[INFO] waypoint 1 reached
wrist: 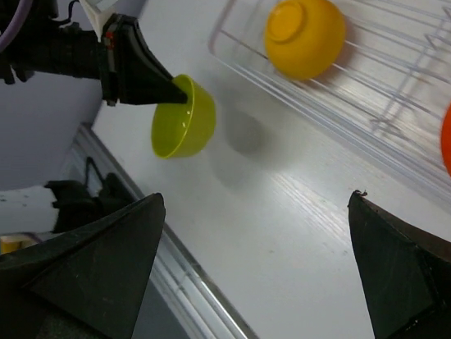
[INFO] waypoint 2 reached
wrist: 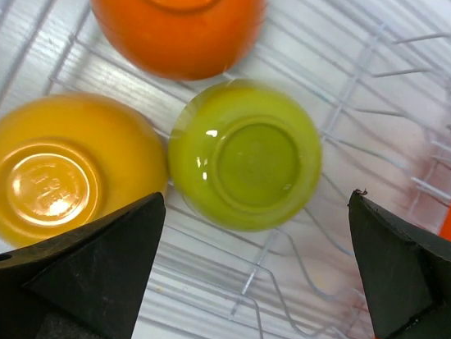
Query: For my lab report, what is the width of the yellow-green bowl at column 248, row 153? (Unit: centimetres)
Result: 10.2
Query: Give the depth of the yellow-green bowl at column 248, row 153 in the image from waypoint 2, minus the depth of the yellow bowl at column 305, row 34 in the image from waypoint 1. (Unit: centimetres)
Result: -18.5
